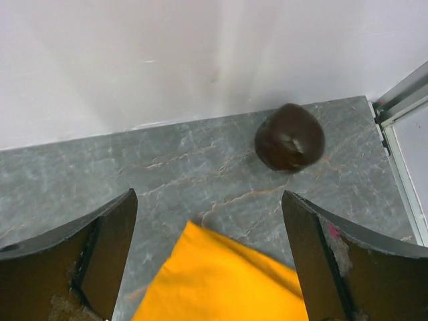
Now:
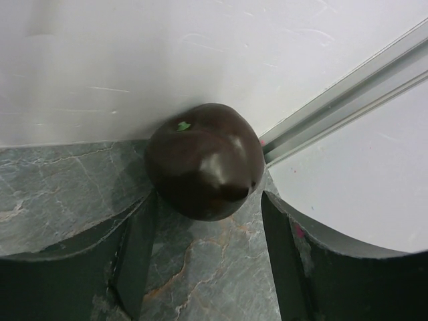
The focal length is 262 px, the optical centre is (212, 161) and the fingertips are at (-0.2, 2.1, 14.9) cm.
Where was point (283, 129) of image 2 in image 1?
[407, 84]
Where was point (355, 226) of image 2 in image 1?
out of view
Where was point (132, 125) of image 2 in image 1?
[261, 103]
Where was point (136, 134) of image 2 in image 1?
[265, 107]
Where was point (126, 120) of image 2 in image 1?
[256, 102]
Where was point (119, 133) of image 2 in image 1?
[255, 108]
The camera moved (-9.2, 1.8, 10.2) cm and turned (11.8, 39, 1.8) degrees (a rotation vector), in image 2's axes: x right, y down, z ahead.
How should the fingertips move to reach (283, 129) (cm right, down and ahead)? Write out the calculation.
In image 1: (407, 84)
Lens distortion: small
Without the rotation = (407, 84) rotated by (-11.8, -39, -1.8) degrees = (197, 149)
Shift in x = 197 - 283 = -86 px
Pixels from centre = 197 - 212 = -15 px
Depth = (focal length * move right - pixels from centre * move ahead) / shift = (262 * (-9.2) - (-15) * 10.2) / (-86) = (-2410.4 - (-153)) / (-86) = -2257.4 / (-86) = 26.2 cm
Right of the camera = (x - centre x) * depth / focal length = (283 - 212) * 26.2 / 262 = 7.1 cm
Down from the camera = (y - centre y) * depth / focal length = (129 - 161) * 26.2 / 262 = -3.2 cm
From the fingertips = (right, down, depth) - fingertips = (7.1, -3.2, 26.2) - (-0.2, 2.1, 14.9) = (7.3, -5.3, 11.3) cm
Is that point where the fingertips would close? no
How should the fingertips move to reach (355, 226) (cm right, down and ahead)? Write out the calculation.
In image 1: out of view, so can't triangulate
Depth by eye ~ 23.4 cm
Right of the camera ~ 12.9 cm
Down from the camera ~ 5.9 cm
From the fingertips = (right, down, depth) - fingertips = (12.9, 5.9, 23.4) - (-0.2, 2.1, 14.9) = (13.1, 3.8, 8.5) cm
Is that point where the fingertips would close? no
